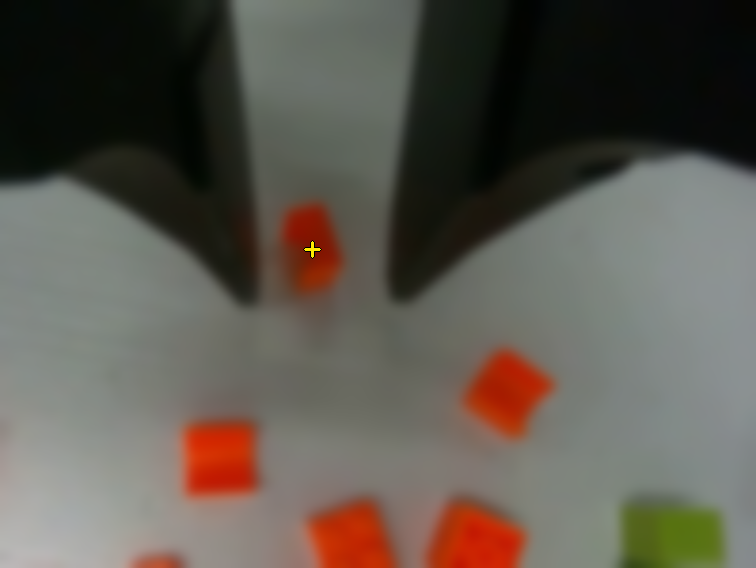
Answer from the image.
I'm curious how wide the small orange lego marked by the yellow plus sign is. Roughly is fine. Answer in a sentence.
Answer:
The small orange lego marked by the yellow plus sign has a width of 13 millimetres.
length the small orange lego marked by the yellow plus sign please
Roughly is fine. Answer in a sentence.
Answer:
From one end to the other, the small orange lego marked by the yellow plus sign is roughly 21 millimetres.
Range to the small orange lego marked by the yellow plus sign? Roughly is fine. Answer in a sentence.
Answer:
The range from the camera to the small orange lego marked by the yellow plus sign is 155 millimetres.
